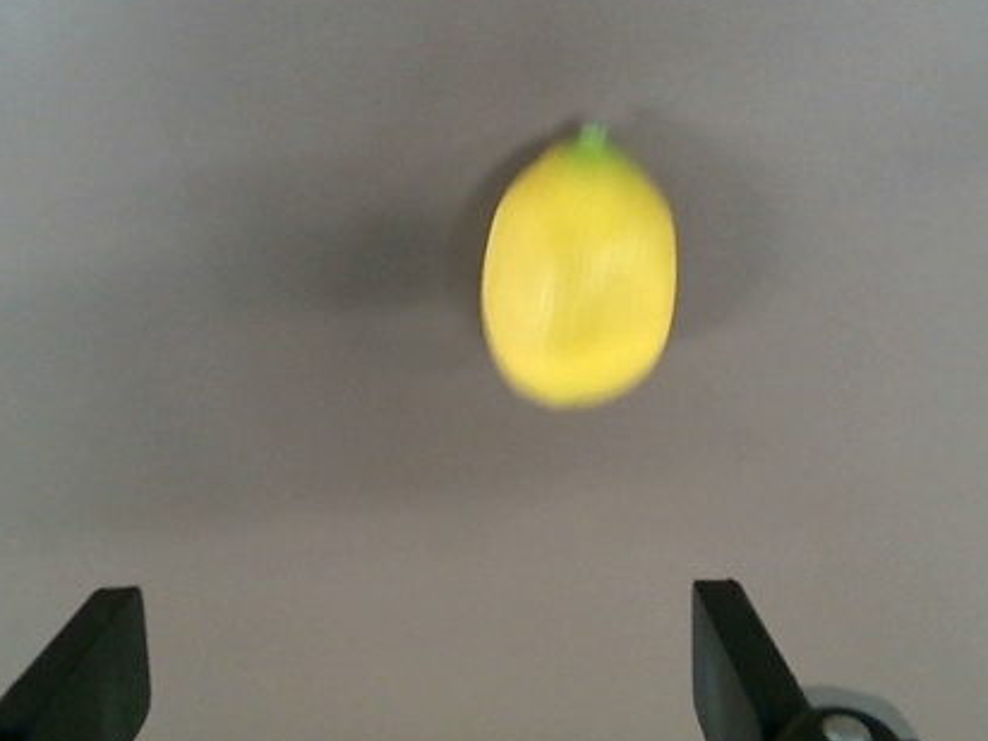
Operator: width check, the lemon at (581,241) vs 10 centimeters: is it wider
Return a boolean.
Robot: False
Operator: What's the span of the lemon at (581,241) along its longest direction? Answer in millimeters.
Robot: Roughly 87 millimeters
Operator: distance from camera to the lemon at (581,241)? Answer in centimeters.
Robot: Roughly 27.4 centimeters
